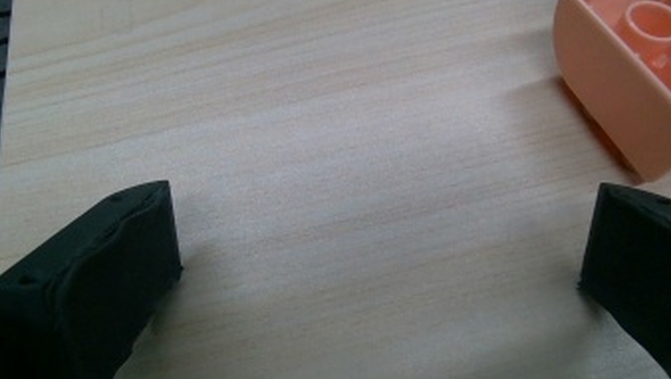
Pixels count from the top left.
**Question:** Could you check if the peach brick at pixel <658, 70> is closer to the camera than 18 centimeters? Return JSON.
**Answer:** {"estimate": true}

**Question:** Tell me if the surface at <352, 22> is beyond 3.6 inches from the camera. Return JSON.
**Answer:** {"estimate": true}

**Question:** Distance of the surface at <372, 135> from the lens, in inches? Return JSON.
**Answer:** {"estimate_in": 4.5}

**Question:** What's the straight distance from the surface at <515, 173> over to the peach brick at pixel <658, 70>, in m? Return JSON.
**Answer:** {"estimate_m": 0.038}

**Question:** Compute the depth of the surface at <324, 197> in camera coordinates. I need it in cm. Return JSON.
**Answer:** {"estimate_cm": 10.6}

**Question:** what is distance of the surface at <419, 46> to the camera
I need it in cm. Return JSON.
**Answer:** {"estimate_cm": 12.6}

